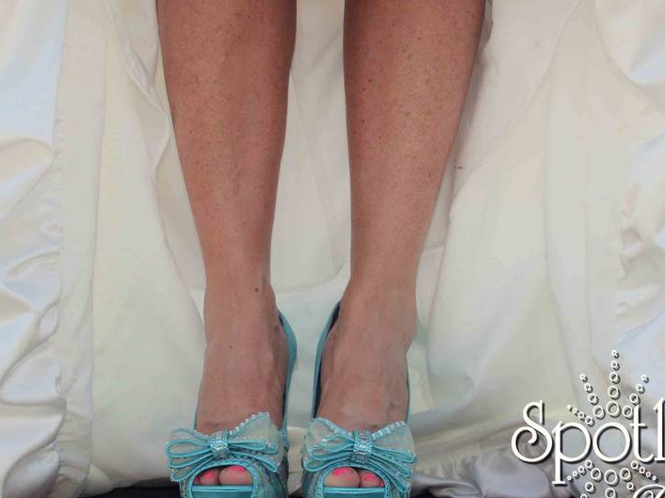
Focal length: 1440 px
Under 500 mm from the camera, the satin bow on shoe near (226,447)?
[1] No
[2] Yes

[1]

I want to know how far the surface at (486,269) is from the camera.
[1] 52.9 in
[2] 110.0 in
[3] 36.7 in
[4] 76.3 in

[1]

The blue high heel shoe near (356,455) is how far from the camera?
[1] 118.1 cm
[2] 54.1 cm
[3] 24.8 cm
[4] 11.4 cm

[1]

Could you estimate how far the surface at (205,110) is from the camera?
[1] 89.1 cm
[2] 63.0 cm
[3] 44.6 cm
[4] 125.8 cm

[4]

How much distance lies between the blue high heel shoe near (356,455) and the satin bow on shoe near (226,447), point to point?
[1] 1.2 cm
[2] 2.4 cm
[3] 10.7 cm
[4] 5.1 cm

[3]

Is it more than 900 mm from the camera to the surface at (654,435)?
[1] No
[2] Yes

[2]

